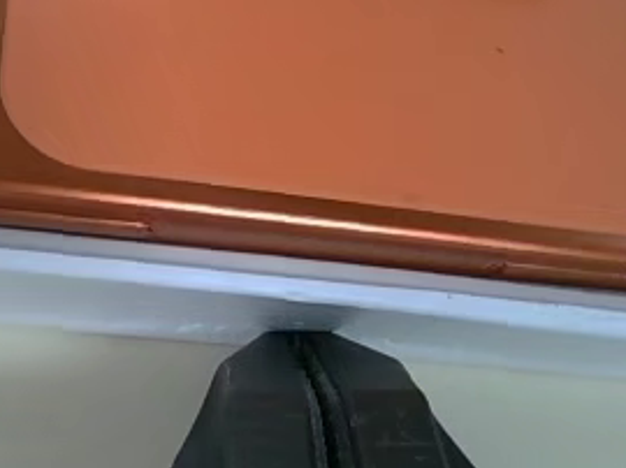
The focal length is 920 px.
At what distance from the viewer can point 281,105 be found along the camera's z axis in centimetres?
9.4

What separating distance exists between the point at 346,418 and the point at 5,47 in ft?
0.16

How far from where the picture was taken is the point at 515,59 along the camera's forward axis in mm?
107

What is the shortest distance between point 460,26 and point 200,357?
1.87 inches

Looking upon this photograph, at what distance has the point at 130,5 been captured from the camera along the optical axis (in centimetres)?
9.3

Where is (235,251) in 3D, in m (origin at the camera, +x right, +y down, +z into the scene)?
(-0.008, 0.002, 0.090)

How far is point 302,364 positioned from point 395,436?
0.01 metres

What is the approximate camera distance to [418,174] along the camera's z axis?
9.6cm

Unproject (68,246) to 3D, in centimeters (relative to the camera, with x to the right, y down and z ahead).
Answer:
(-2.3, 0.1, 8.5)

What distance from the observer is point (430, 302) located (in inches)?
3.70

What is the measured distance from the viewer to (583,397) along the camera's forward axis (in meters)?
0.11

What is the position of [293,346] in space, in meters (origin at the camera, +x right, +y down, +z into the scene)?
(-0.002, 0.011, 0.089)

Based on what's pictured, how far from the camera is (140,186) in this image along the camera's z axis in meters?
0.09

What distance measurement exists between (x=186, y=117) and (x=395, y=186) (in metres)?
0.02

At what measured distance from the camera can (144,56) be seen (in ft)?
0.30

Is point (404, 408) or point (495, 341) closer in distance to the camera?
point (404, 408)

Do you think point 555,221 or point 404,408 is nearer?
point 404,408

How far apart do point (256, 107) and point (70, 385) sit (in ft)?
0.11

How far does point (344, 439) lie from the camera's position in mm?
71
